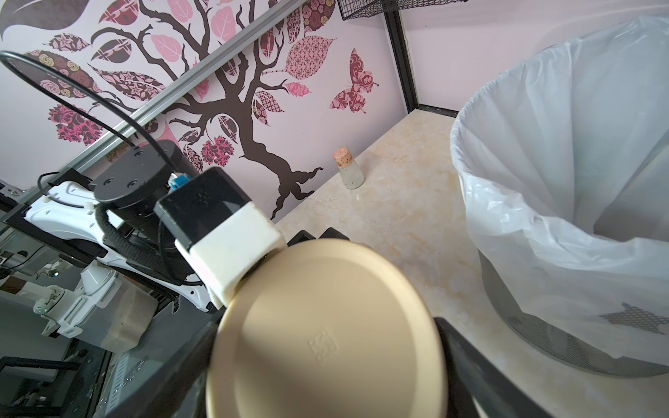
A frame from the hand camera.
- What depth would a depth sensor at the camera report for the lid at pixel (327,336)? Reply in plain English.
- 79 millimeters or so.
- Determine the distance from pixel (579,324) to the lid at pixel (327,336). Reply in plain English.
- Just about 214 millimeters.
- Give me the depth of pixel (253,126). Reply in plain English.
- 680 millimeters or so.
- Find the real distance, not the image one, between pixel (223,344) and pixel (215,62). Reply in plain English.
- approx 629 millimeters
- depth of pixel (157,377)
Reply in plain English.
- It's roughly 59 millimeters from the lens.
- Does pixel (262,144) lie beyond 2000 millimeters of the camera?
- no
